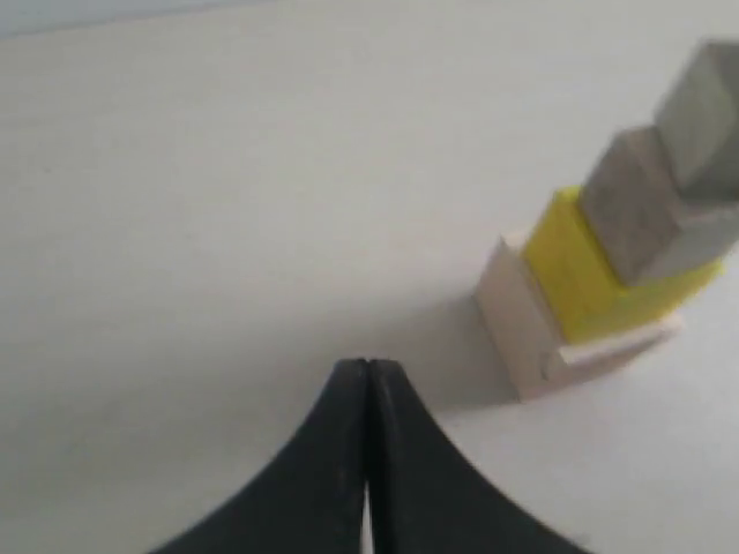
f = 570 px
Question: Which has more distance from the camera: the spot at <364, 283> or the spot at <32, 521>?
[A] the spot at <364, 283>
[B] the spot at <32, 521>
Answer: [A]

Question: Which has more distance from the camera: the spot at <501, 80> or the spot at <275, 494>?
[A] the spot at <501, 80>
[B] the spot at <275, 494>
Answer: [A]

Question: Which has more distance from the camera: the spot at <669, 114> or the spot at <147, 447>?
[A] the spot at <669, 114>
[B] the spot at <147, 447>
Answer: [B]

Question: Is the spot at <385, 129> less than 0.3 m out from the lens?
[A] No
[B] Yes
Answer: [A]

